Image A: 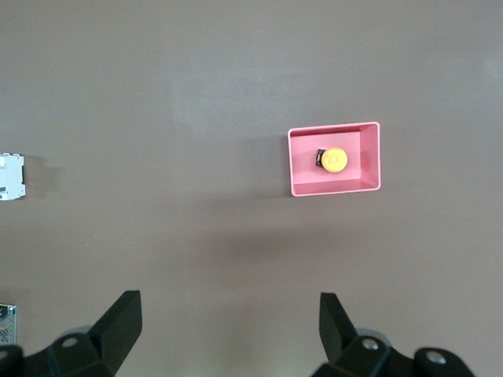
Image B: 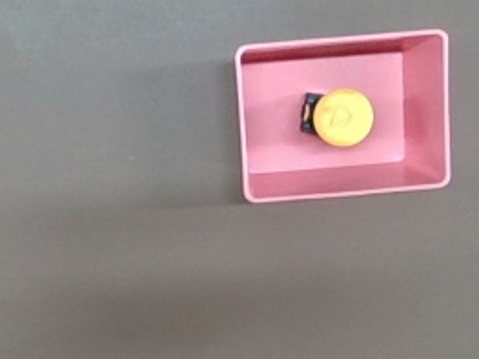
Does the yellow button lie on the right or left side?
Right.
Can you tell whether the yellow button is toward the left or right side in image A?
Right.
